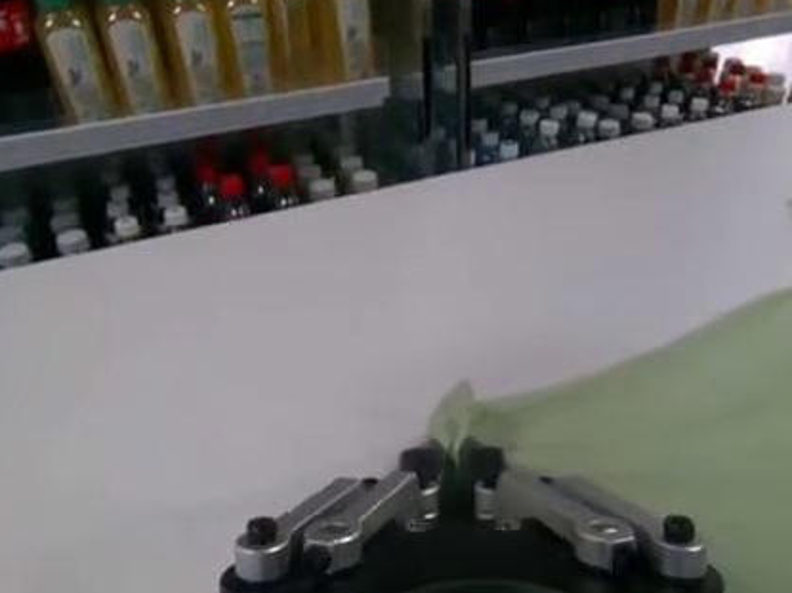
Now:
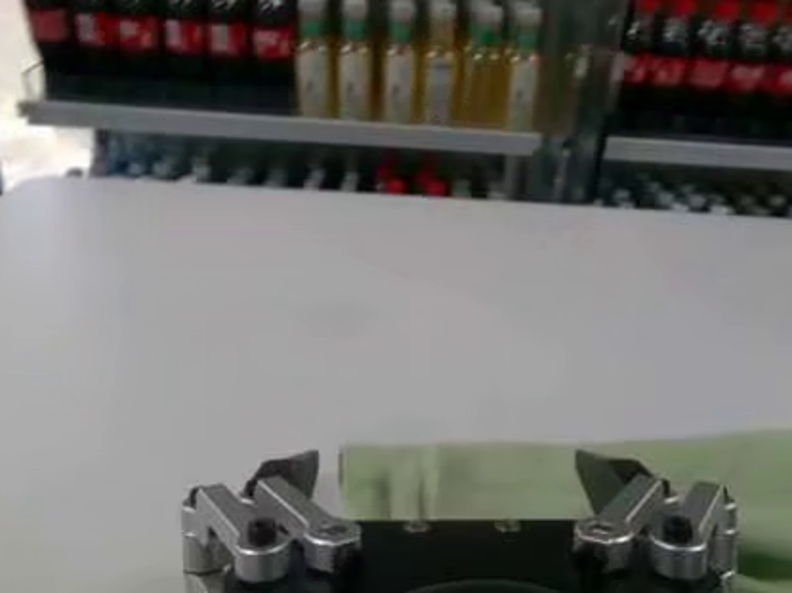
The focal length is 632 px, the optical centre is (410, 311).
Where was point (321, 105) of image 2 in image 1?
[100, 101]
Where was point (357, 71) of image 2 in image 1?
[137, 44]
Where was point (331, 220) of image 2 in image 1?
[222, 285]
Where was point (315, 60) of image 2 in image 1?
[72, 40]
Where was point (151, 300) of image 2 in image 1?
out of view
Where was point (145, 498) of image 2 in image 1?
out of view
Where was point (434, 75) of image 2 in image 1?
[240, 30]
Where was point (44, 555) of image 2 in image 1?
out of view
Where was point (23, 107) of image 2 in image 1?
out of view
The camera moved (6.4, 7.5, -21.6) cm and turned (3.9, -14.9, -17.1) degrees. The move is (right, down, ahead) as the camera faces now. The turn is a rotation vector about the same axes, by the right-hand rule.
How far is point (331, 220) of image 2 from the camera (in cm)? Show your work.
Match in image 1: (222, 285)
Lens distortion: small
With the camera's turn undone = (222, 285) rotated by (-3.9, 14.9, 17.1) degrees = (398, 300)
Parallax in y = 300 - 220 = 80 px
Pixels from centre = 300 - 311 = -11 px
Depth = (focal length · move down - pixels from centre · move ahead) / parallax = (632 · 7.5 - (-11) · (-21.6)) / 80 = (4740 - 237.6) / 80 = 4502.4 / 80 = 56.3 cm
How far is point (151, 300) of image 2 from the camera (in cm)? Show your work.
Match in image 1: out of view, so can't triangulate
Estimated depth ≈ 43.0 cm
